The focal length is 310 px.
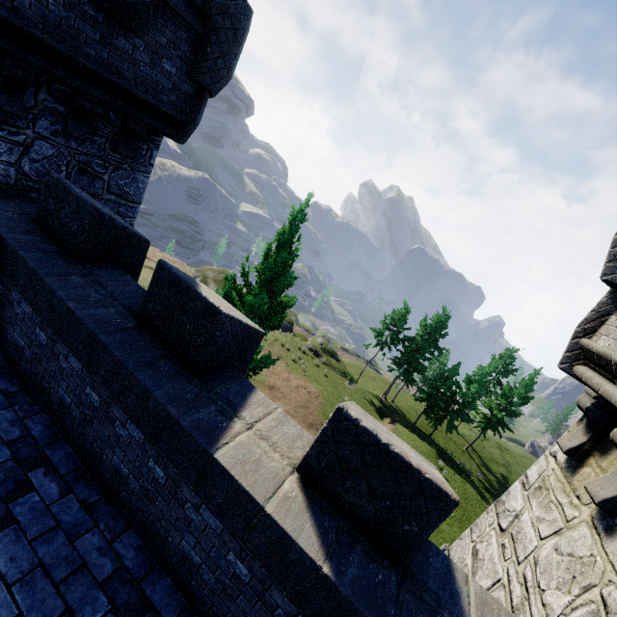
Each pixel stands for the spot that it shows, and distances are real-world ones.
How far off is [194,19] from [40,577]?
9.03 meters

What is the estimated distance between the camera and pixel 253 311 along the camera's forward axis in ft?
35.0

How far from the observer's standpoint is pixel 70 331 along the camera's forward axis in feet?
13.1

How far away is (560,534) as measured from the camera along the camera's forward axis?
338cm

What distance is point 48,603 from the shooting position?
2887 millimetres

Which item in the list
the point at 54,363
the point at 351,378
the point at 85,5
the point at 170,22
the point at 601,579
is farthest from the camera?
the point at 351,378

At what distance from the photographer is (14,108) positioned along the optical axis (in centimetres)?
518

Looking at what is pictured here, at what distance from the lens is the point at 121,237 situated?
534 cm

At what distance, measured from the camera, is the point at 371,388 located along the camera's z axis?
137ft

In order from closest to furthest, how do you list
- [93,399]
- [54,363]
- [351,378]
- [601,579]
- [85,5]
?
[601,579]
[93,399]
[54,363]
[85,5]
[351,378]

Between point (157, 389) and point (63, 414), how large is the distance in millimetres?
1937

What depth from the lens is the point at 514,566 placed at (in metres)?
3.69

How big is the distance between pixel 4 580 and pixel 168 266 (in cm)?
346

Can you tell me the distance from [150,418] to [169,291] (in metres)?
1.58

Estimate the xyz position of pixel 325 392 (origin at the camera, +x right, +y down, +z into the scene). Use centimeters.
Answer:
(182, 909, 3325)

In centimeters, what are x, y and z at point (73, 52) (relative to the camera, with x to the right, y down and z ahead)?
(-389, -424, 511)

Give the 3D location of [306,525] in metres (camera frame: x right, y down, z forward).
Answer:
(-0.02, 2.06, 2.92)

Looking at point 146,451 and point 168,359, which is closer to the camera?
point 146,451

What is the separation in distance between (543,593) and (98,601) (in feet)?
14.6

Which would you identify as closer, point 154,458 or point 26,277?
point 154,458

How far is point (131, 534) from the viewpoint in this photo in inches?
143

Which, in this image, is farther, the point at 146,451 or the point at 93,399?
the point at 93,399

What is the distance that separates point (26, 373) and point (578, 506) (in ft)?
24.2
